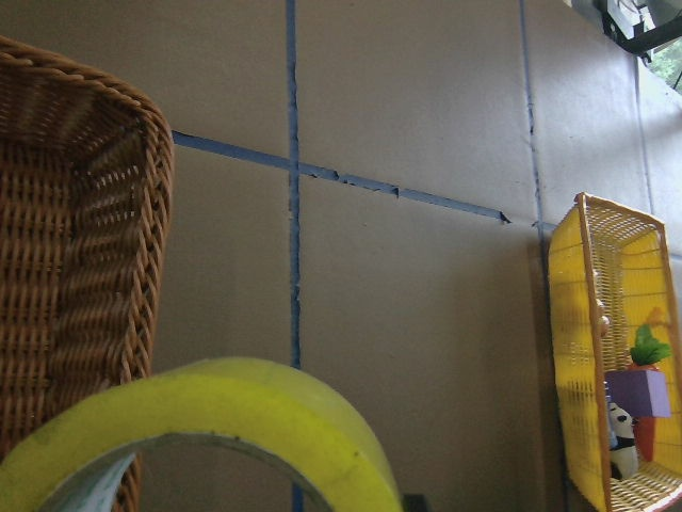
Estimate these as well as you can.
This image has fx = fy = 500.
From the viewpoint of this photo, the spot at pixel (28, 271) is 28.9 cm away.
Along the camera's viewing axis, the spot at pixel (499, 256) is 61.1 cm out.
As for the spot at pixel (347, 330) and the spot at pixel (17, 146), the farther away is the spot at pixel (347, 330).
